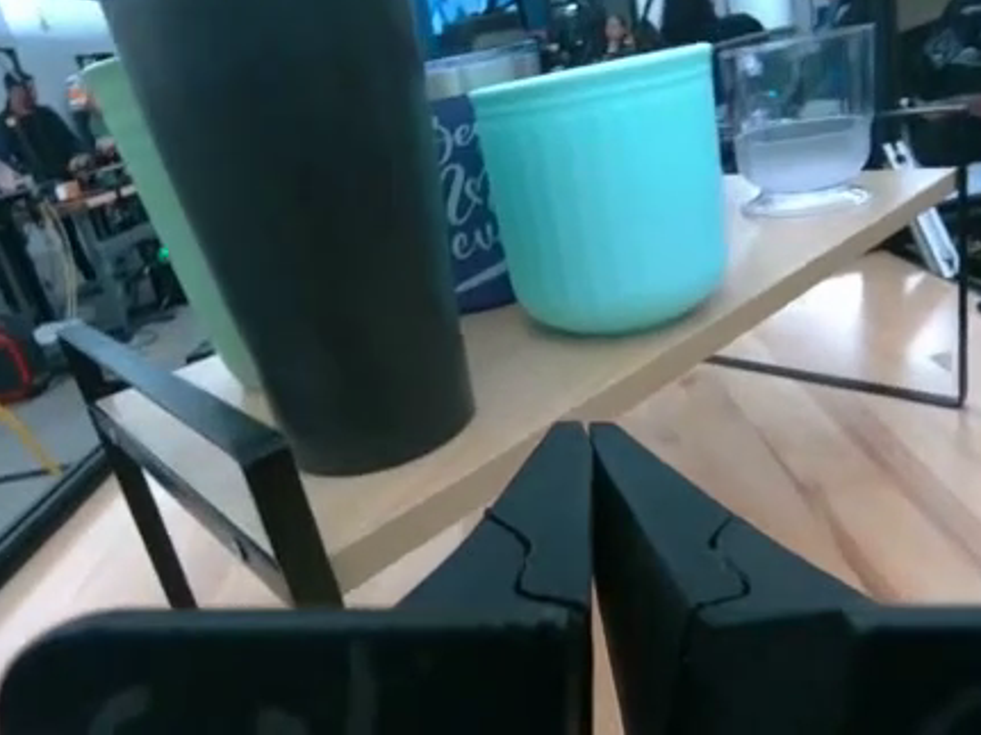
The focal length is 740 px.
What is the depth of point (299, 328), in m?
0.189
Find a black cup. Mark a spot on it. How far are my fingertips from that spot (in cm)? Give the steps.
Where the fingertips would meet: pixel (588, 461), depth ≈ 11.0 cm
Black cup: pixel (265, 37), depth ≈ 16.0 cm
Forward = object depth − fingertip depth = 16.0 − 11.0 = 5.0 cm
Right of the fingertips ≈ -6.6 cm
Down from the fingertips ≈ -8.4 cm
Straight-line distance = √(forward² + right² + down²) = √(5.0² + (-6.6)² + (-8.4)²) = 11.8 cm
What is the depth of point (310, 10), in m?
0.163
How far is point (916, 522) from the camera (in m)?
0.359
